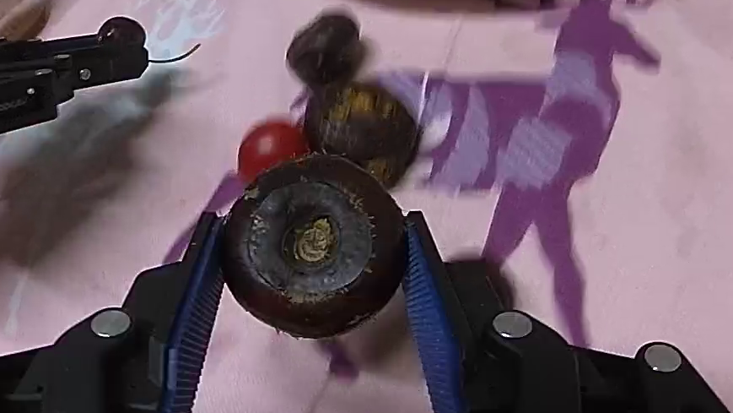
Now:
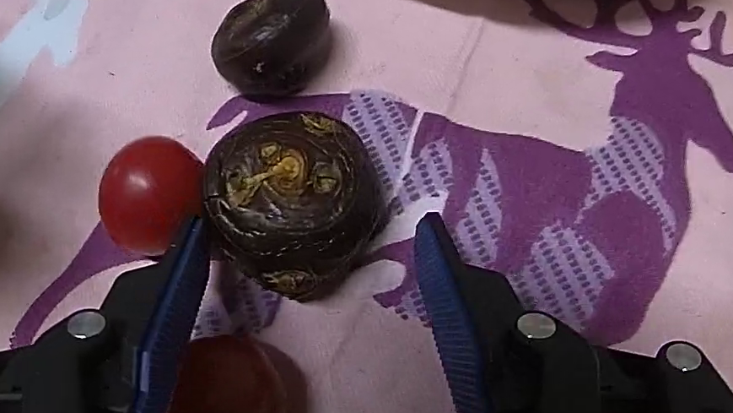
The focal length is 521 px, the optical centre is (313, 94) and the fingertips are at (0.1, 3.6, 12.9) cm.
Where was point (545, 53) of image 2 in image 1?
[506, 29]
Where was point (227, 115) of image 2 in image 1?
[302, 100]
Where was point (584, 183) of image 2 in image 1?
[542, 94]
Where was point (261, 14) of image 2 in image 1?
[316, 30]
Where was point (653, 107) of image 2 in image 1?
[585, 44]
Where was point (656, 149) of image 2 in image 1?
[589, 67]
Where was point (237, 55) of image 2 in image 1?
[304, 56]
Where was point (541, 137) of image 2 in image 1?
[507, 76]
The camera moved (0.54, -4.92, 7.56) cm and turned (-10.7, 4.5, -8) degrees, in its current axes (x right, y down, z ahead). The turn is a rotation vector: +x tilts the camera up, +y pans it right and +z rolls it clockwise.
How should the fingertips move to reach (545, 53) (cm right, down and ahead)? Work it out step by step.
Match in image 1: (506, 29)
Lens distortion: large, but it has little effect on this depth
Corrected for the turn = (506, 29) rotated by (10.7, -4.5, 8) degrees = (481, -44)
Disparity in y = -44 − 53 = -97 px
Pixels from centre = -44 − 94 = -138 px
Depth = (focal length × move down − pixels from centre × move ahead) / disparity = (521 × (-4.92) − (-138) × 7.56) / (-97) = (-2563.32 − (-1043.28)) / (-97) = -1520.04 / (-97) = 15.7 cm
Right of the camera ≈ 7.5 cm
Down from the camera ≈ -1.3 cm
From the fingertips = (right, down, depth) − fingertips = (7.5, -1.3, 15.7) − (0.1, 3.6, 12.9) = (7.4, -4.9, 2.8) cm
Would the fingertips close on that exact spot? no
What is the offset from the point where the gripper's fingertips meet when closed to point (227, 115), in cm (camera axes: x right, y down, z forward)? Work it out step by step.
Match in image 1: (302, 100)
Lens distortion: small
Corrected for the turn = (302, 100) rotated by (10.7, -4.5, 8) degrees = (267, -3)
Disparity in y = -3 − 115 = -118 px
Pixels from centre = -3 − 94 = -97 px
Depth = (focal length × move down − pixels from centre × move ahead) / disparity = (521 × (-4.92) − (-97) × 7.56) / (-118) = (-2563.32 − (-733.32)) / (-118) = -1830 / (-118) = 15.5 cm
Right of the camera = (x − centre x) × depth / focal length = (227 − 313) × 15.5 / 521 = -2.6 cm
Down from the camera = (y − centre y) × depth / focal length = (115 − 94) × 15.5 / 521 = 0.6 cm
From the fingertips = (right, down, depth) − fingertips = (-2.6, 0.6, 15.5) − (0.1, 3.6, 12.9) = (-2.7, -3.0, 2.6) cm
Would the fingertips close on that exact spot? no
